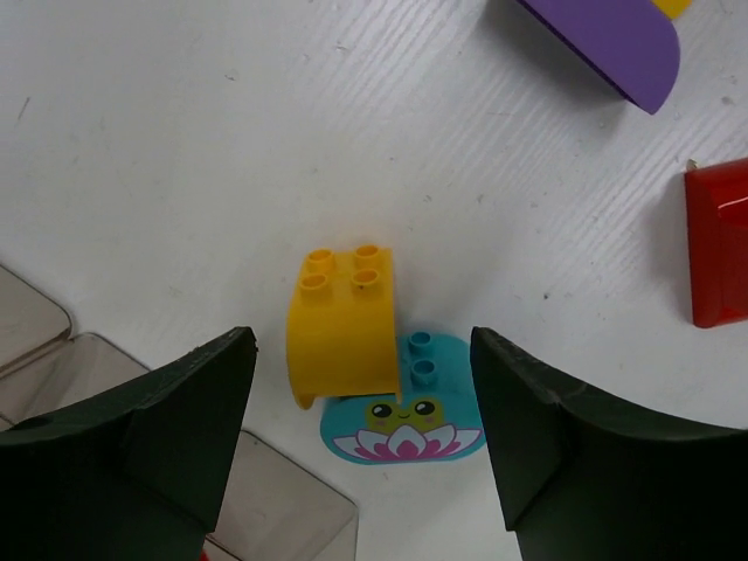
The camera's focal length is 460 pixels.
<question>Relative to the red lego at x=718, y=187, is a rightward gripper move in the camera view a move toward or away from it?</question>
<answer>toward</answer>
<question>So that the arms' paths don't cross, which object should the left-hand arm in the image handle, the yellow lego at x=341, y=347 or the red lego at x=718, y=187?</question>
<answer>the yellow lego</answer>
